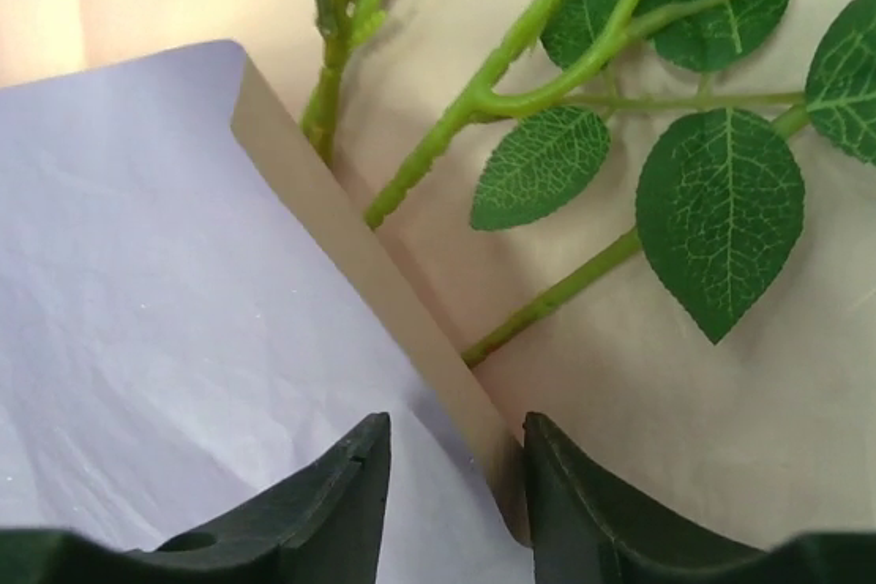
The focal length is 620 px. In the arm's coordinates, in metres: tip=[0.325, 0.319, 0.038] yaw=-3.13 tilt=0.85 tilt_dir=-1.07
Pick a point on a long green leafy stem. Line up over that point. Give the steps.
Long green leafy stem: at (722, 185)
Going straight down, the gripper lands at: (455, 426)
Gap right in the picture ≈ 0.056 m
Gap up in the picture ≈ 0.053 m
Picture right, in the arm's axes = (cos(yaw), sin(yaw)) = (cos(-3.13), sin(-3.13)) = (-1.000, -0.012)
Picture up, in the arm's axes = (-sin(yaw), cos(yaw)) = (0.012, -1.000)
Move = gap right * picture right + gap up * picture up = 0.056 * (-1.000, -0.012) + 0.053 * (0.012, -1.000) = (-0.055, -0.054) m
Goal = tip + move = (0.325, 0.319) + (-0.055, -0.054) = (0.270, 0.265) m
Length of the move = sqrt((-0.055)^2 + (-0.054)^2) = 0.077 m
Already lined up (within 0.02 m)? 0.077 >= 0.02, so no
